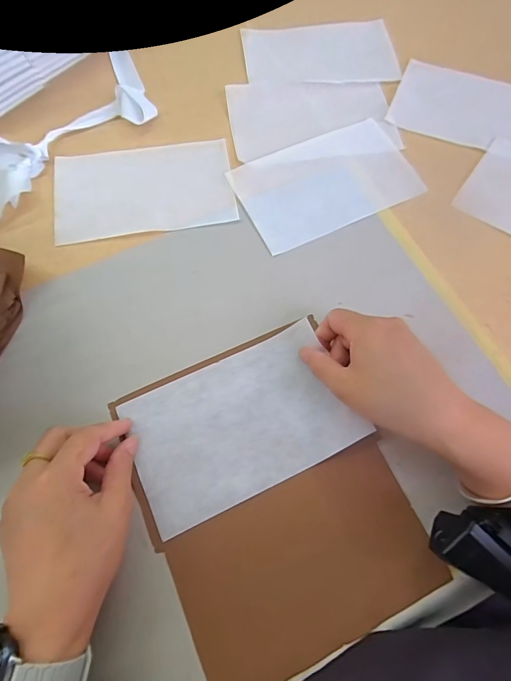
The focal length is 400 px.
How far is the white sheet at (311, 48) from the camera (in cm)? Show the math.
Edge pixels: (244, 61), (394, 50)
Actual span ~ 18.1 cm
Apparent span = sqrt((394 - 244)**2 + (61 - 50)**2) = 150 px
Distance from the camera = focal length * actual span / apparent span = 400 * 18.1 / 150 = 48.3 cm
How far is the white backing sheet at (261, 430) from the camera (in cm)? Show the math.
Edge pixels: (156, 529), (370, 423)
Actual span ~ 19.1 cm
Apparent span = sqrt((370 - 156)**2 + (529 - 423)**2) = 239 px
Distance from the camera = focal length * actual span / apparent span = 400 * 19.1 / 239 = 32.0 cm
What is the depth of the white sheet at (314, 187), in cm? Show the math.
Edge pixels: (249, 217), (401, 152)
Actual span ~ 17.0 cm
Apparent span = sqrt((401 - 249)**2 + (217 - 152)**2) = 165 px
Distance from the camera = focal length * actual span / apparent span = 400 * 17.0 / 165 = 41.2 cm
